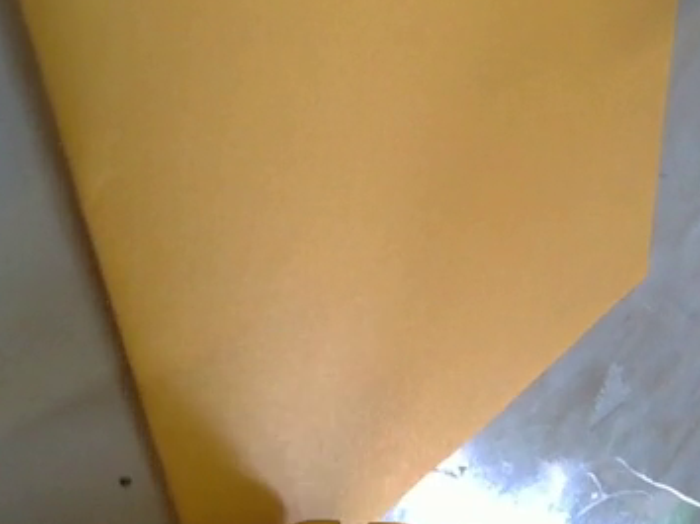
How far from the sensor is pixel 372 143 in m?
0.079

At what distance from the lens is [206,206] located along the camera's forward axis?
0.066 metres

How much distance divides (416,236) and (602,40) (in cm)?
4.1

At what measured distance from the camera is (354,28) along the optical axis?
0.072 meters

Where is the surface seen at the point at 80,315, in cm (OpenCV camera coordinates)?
(-2.1, 0.4, 6.1)

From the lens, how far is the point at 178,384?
0.231ft

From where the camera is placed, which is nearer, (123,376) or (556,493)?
(123,376)

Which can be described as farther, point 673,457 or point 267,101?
point 673,457

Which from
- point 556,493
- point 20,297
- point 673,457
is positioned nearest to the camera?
point 20,297

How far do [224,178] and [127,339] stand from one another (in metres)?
0.016

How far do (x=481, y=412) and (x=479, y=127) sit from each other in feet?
0.146

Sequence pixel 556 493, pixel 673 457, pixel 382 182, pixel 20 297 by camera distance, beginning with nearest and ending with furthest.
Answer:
pixel 20 297 → pixel 382 182 → pixel 556 493 → pixel 673 457

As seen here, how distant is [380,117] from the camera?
0.257 ft

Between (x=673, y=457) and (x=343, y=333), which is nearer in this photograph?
(x=343, y=333)

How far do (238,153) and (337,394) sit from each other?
33 millimetres

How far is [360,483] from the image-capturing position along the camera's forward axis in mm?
98

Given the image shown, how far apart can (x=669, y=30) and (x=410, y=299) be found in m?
0.064

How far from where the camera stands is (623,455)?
17.0 cm

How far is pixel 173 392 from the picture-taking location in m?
0.070

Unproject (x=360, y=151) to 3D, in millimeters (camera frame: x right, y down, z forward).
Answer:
(1, -11, 78)

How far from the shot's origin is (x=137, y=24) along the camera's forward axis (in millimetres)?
57

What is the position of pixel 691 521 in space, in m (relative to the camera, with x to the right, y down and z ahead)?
(0.107, 0.081, 0.241)
